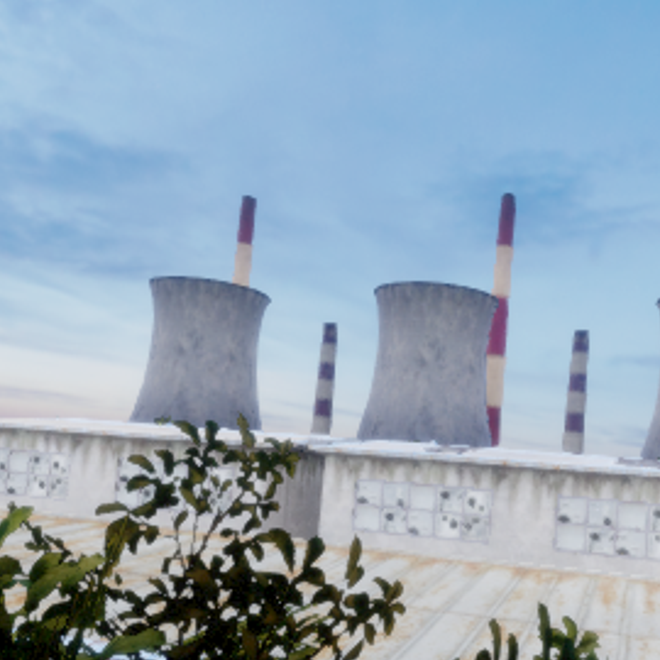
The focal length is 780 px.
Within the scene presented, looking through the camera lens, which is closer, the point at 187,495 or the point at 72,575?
the point at 72,575

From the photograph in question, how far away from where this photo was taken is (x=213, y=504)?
2017 inches

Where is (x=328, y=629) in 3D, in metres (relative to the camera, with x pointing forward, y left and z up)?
(3.61, 0.00, -1.45)

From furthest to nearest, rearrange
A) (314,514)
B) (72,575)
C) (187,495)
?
(314,514) > (187,495) > (72,575)

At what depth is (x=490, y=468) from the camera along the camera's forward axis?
28.8 metres

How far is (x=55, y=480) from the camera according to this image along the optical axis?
44936mm

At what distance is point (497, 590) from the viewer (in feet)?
34.7

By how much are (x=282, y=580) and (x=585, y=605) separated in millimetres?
7859

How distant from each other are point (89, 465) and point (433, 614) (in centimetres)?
2898

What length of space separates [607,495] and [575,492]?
1.16 metres

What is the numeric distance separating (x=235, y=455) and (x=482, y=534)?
4240cm

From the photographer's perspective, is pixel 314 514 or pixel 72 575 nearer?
pixel 72 575

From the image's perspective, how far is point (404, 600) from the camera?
999 centimetres

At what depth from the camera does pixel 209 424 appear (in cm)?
421

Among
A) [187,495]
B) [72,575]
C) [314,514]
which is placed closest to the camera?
[72,575]

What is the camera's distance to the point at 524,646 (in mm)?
8083

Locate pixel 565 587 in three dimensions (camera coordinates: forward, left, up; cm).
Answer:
(1077, -349, -384)

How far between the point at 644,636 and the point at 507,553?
66.2 ft

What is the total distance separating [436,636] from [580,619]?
210 centimetres

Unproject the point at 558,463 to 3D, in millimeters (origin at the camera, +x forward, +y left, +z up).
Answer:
(28021, -8613, -5082)

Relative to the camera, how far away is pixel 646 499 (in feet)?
86.3

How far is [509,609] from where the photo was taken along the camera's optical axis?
376 inches
